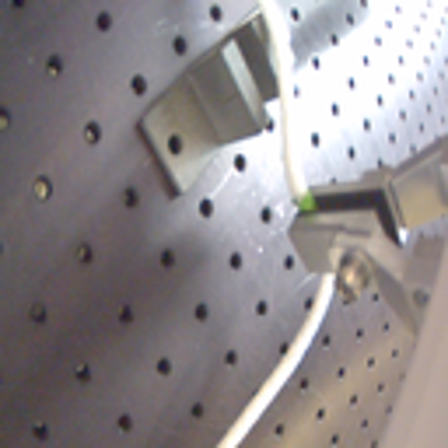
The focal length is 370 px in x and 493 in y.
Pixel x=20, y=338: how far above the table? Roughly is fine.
about 0 mm
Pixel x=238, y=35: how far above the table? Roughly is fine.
about 16 mm
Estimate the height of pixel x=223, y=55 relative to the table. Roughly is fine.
about 28 mm
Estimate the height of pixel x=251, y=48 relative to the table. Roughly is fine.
about 20 mm
